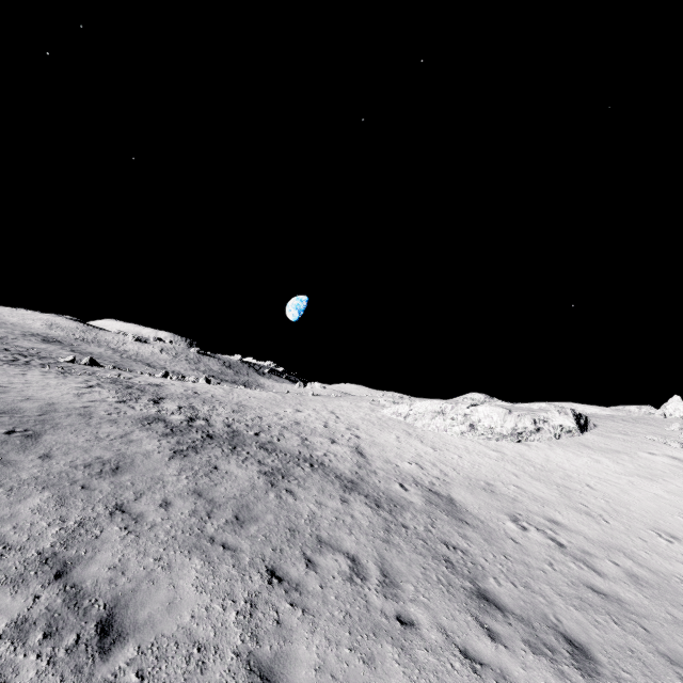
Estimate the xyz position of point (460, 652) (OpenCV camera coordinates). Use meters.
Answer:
(2.29, 5.97, 6.56)

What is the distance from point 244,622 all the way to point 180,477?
5950mm

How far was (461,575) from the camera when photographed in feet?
29.9

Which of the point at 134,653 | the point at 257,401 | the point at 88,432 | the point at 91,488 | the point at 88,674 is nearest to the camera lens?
the point at 88,674

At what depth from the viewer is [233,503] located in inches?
394

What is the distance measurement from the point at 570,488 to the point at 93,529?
1996 cm

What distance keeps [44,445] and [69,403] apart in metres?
6.66

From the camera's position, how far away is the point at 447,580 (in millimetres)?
8766

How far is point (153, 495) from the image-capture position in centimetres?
929

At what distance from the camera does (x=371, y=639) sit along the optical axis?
20.8 ft

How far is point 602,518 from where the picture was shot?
1437cm

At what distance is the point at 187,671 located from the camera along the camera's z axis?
4934mm

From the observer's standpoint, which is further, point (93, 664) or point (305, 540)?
point (305, 540)

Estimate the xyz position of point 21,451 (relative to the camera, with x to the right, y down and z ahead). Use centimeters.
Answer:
(-920, 318, 983)

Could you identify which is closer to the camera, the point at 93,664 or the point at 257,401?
the point at 93,664

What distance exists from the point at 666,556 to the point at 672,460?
1216 centimetres

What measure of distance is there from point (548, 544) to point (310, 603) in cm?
942

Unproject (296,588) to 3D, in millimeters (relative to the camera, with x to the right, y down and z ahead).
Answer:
(-949, 5169, 7145)

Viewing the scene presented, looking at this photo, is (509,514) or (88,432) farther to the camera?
(509,514)

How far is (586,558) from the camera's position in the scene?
11.3 meters

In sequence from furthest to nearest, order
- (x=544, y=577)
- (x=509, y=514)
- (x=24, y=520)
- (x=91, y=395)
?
1. (x=91, y=395)
2. (x=509, y=514)
3. (x=544, y=577)
4. (x=24, y=520)

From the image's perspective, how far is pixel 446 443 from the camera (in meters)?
23.5

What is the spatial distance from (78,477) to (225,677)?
690 centimetres
